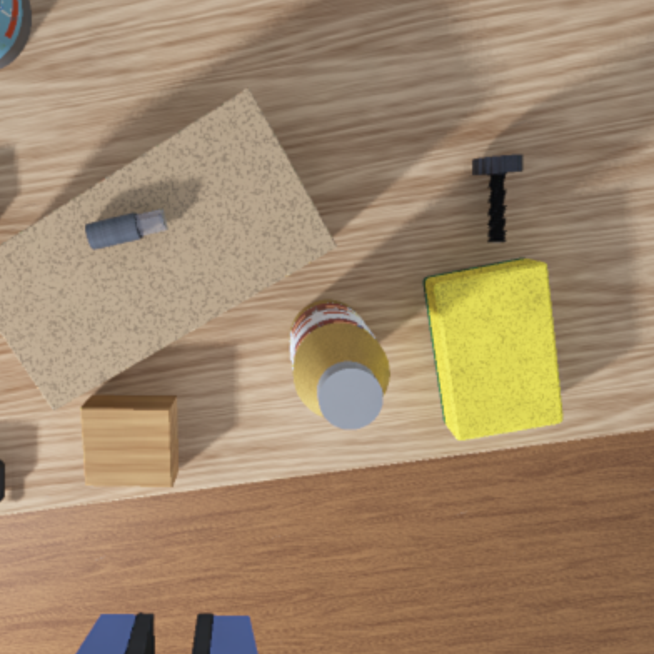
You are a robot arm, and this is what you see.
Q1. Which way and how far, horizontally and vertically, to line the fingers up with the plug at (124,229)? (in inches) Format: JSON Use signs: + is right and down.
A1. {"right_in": -2.4, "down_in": -1.8}

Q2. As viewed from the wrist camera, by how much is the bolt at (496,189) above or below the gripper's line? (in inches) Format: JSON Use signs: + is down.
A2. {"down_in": -2.6}

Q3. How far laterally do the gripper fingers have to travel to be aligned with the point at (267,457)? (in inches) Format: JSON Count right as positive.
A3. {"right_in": 0.7}

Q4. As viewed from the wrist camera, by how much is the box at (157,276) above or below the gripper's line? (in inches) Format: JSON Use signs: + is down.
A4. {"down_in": -0.7}

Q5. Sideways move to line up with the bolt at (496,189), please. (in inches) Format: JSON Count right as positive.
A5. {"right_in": 6.2}

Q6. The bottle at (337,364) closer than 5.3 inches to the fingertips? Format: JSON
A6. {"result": false}

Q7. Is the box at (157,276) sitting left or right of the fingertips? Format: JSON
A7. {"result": "left"}

